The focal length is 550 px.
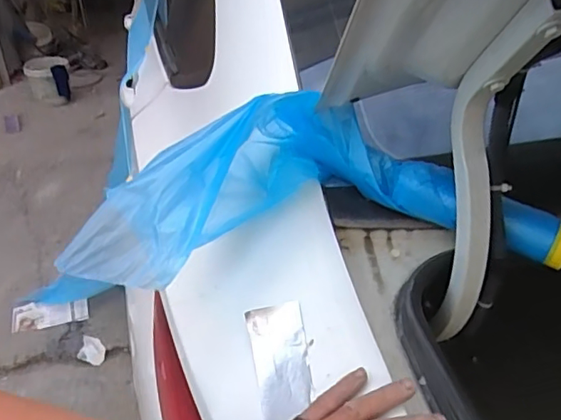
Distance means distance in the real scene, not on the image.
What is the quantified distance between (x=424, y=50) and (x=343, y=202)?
0.667 feet

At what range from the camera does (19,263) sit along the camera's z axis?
2226mm

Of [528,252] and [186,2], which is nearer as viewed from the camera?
[528,252]

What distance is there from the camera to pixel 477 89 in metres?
0.439

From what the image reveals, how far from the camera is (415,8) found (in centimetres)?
39.4

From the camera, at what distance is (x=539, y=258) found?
0.511 meters

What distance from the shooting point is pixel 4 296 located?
6.713 ft

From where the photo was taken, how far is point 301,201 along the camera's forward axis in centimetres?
55.1

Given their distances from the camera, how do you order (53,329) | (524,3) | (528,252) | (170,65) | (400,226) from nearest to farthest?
(524,3) → (528,252) → (400,226) → (170,65) → (53,329)

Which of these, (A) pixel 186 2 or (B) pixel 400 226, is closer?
(B) pixel 400 226

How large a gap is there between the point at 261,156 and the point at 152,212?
0.171 metres

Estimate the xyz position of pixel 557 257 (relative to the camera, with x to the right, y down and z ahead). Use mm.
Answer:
(250, 43, 494)

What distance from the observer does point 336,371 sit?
445mm

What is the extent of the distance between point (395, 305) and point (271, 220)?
0.150 m

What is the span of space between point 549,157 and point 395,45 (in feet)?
1.021

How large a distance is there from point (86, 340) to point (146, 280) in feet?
5.172

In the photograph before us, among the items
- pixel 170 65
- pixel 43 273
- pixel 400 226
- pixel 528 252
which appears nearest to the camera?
pixel 528 252

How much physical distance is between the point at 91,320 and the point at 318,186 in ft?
5.242

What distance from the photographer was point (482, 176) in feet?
1.631

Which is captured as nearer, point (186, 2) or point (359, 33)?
point (359, 33)

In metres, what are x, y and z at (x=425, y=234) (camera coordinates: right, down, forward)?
(0.154, 0.026, 0.580)

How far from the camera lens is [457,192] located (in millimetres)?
511

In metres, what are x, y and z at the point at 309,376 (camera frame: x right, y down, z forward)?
(0.024, 0.139, 0.457)
